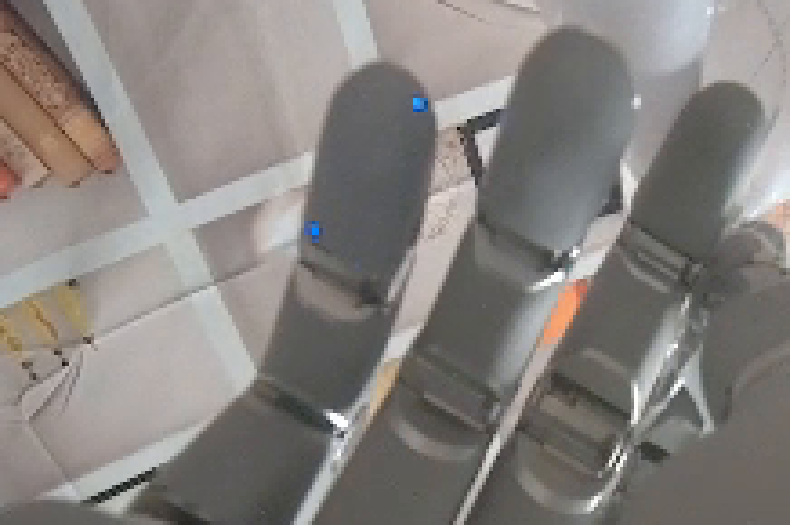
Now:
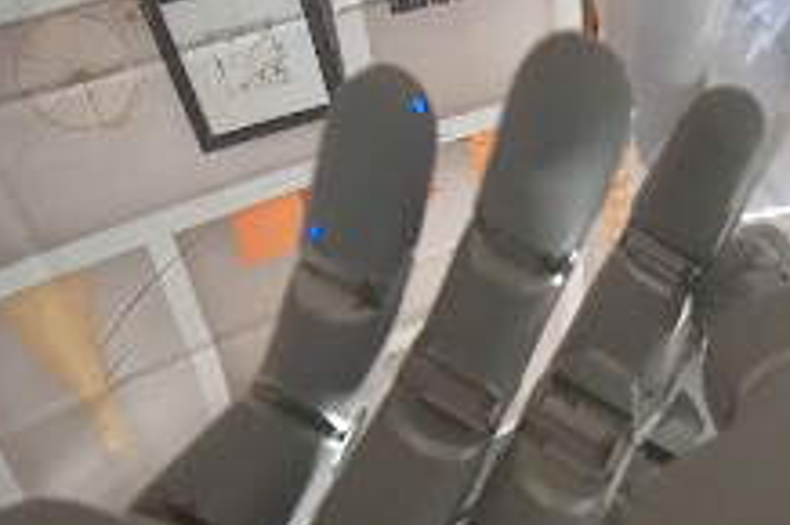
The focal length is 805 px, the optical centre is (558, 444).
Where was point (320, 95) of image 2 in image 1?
hidden
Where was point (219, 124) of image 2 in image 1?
hidden
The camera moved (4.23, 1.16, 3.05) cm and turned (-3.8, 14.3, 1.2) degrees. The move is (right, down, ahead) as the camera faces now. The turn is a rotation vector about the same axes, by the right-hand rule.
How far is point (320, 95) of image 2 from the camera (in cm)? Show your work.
Match in image 1: hidden, so can't triangulate
Depth by eye: about 57.2 cm
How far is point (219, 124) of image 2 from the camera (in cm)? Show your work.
Match in image 1: hidden, so can't triangulate
Depth by eye: about 54.5 cm
